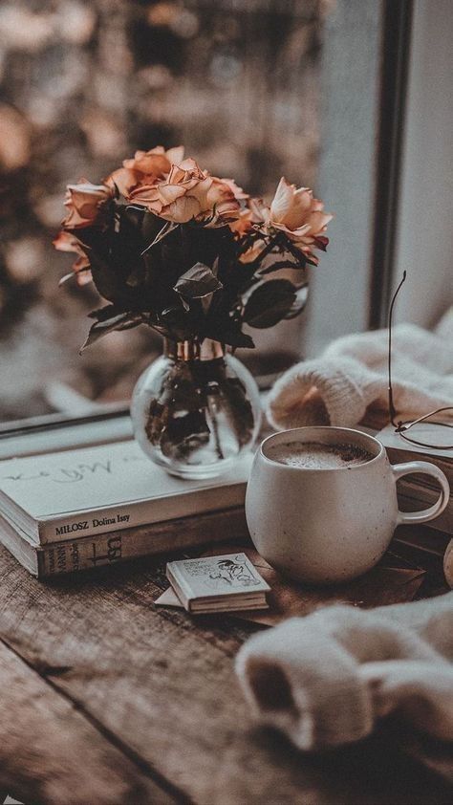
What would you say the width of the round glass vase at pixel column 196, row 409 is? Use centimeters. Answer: Approximately 9.9 centimeters.
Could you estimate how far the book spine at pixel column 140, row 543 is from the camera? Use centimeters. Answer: Approximately 91.7 centimeters.
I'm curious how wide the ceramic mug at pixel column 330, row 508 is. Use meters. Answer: Approximately 0.137 meters.
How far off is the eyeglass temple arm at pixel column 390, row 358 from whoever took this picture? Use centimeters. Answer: Approximately 99.3 centimeters.
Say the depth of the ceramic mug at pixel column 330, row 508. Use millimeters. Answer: Approximately 828 millimeters.
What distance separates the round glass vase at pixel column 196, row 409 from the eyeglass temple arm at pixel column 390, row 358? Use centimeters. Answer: Approximately 16.4 centimeters.
